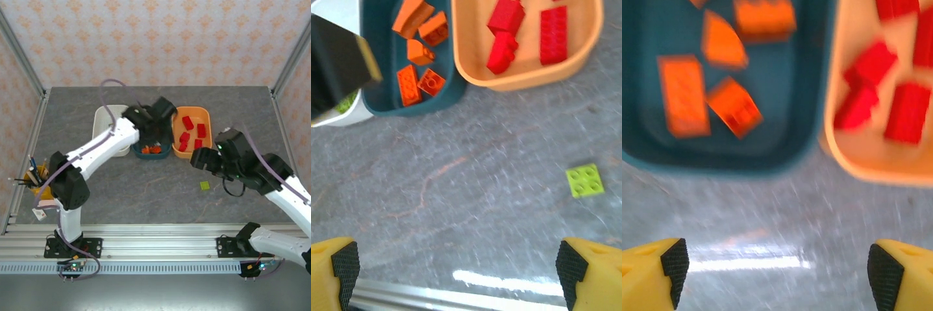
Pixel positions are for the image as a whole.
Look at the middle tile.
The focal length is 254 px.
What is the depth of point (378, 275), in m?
0.432
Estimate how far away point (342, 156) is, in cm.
49.9
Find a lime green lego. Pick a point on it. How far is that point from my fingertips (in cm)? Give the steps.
Where the fingertips would meet: at (457, 248), depth ≈ 9.3 cm
Lime green lego: at (584, 180), depth ≈ 27.9 cm
Forward = object depth − fingertip depth = 27.9 − 9.3 = 18.6 cm
Right of the fingertips ≈ 14.2 cm
Down from the fingertips ≈ -0.5 cm
Distance = √(forward² + right² + down²) = √(18.6² + 14.2² + (-0.5)²) = 23.4 cm
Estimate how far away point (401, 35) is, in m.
0.422
